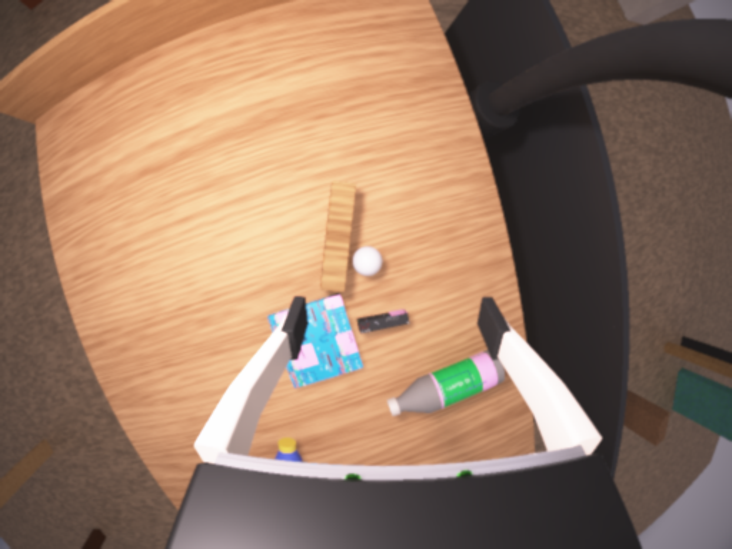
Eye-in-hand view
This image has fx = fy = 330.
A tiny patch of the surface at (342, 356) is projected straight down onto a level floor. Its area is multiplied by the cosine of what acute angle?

approx. 0°

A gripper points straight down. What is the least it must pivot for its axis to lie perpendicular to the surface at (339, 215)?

approx. 0°

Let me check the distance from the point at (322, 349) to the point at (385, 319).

approx. 4 inches

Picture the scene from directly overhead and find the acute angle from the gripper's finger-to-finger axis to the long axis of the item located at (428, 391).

approx. 17°

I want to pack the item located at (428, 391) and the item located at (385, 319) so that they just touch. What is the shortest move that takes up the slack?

approx. 4 inches

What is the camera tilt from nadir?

approx. 11°

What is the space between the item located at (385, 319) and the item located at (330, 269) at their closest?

approx. 2 inches

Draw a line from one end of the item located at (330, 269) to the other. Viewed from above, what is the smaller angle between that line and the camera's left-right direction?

approx. 83°

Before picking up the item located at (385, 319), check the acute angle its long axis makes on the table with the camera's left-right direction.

approx. 9°

